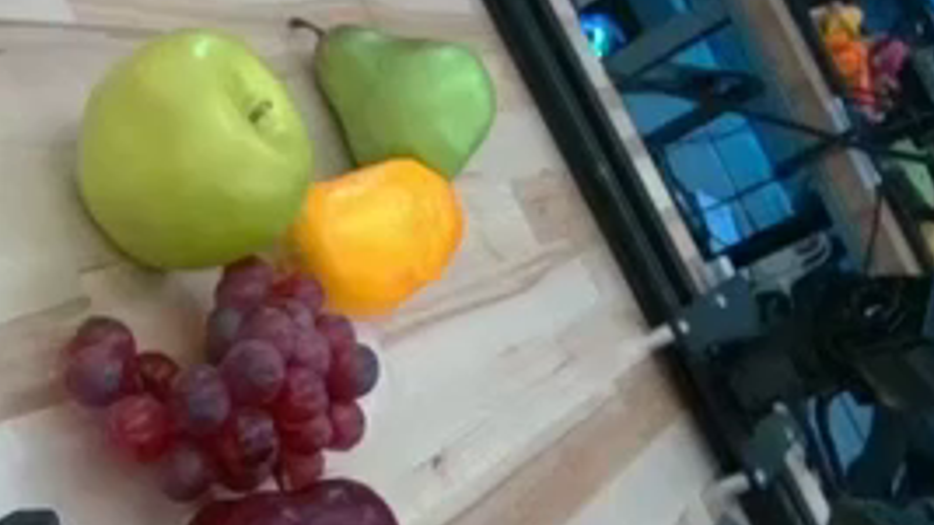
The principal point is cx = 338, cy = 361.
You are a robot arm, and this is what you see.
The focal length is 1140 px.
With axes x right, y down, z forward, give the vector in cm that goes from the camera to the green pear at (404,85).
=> [2.9, -12.3, 50.4]
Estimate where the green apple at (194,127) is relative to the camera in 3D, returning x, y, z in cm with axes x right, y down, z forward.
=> [-4.5, -7.3, 35.2]
